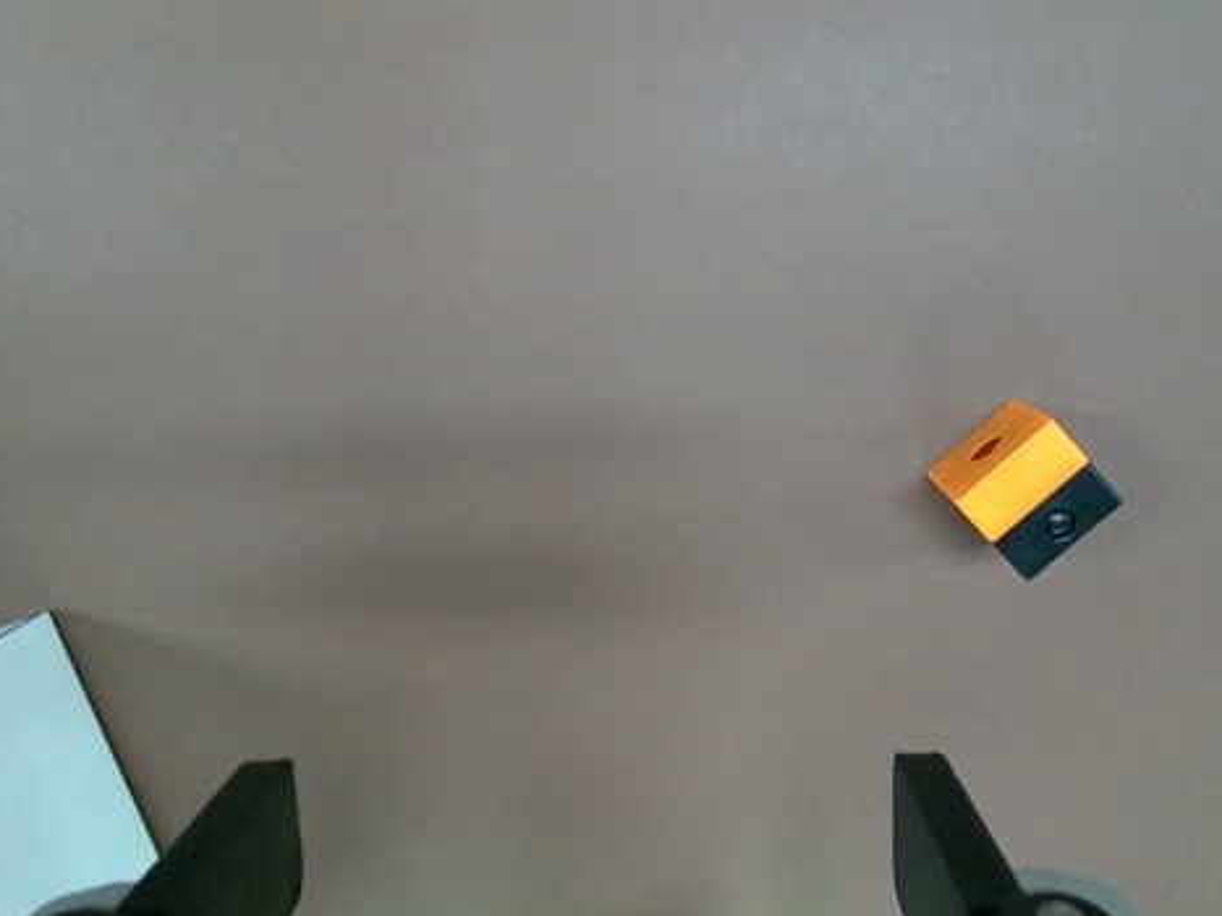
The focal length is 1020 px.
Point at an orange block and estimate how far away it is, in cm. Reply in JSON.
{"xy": [1013, 456], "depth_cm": 56.8}
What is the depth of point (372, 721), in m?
0.682
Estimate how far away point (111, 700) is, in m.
0.683
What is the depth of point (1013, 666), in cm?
66.2
